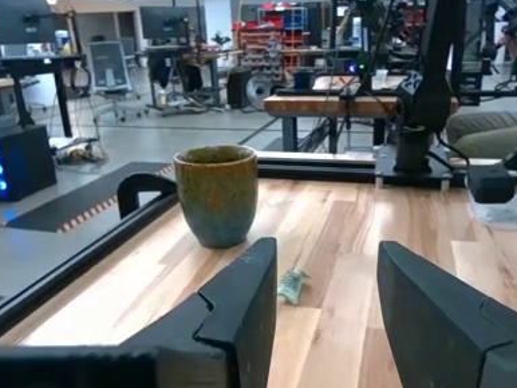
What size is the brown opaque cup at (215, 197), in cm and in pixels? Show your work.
Actual size ~ 13.1 cm
Endpoints: (215, 146), (215, 248)
Size in pixels = 248 - 146 = 102 px
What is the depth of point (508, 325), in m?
0.063
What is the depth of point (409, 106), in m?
0.687
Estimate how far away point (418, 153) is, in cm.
73.3
